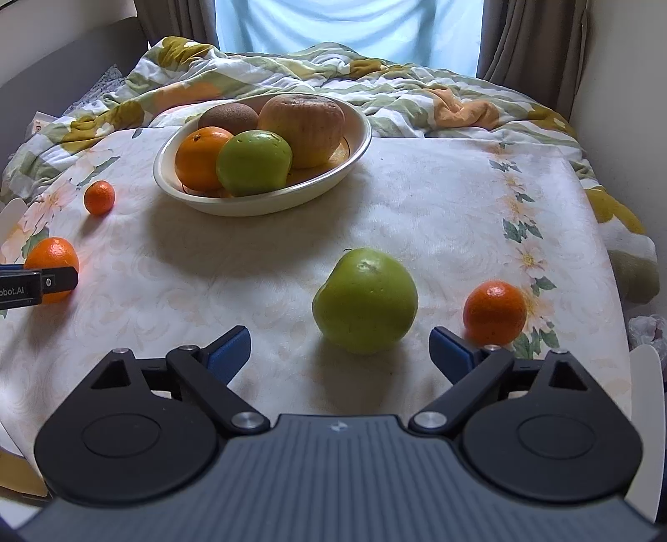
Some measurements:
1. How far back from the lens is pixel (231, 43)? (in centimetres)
130
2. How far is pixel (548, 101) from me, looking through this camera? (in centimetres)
99
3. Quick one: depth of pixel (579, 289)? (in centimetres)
17
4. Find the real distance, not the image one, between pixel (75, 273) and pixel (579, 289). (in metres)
0.38
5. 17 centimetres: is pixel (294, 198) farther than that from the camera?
yes
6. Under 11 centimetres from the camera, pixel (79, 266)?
no
